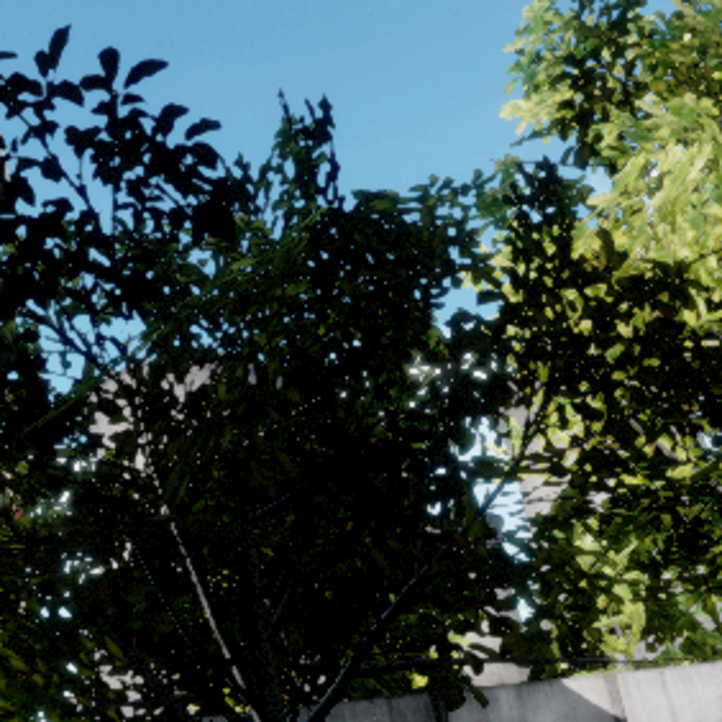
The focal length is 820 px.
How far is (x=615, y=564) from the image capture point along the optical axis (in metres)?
21.2

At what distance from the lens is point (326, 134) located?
5.82 metres

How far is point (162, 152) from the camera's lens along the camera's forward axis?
12.2 feet

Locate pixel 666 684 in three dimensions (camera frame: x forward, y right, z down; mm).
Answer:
(13645, 4786, 5234)

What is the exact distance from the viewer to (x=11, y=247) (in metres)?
6.83

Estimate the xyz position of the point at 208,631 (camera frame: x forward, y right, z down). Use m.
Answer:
(7.63, -1.50, 2.61)

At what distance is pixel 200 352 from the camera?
4.28 meters

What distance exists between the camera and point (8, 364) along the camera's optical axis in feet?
11.7

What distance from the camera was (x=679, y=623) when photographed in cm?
2110

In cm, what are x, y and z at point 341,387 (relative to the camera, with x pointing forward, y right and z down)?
(825, -25, 29)

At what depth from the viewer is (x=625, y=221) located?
608cm

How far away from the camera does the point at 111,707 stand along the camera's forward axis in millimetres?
4611
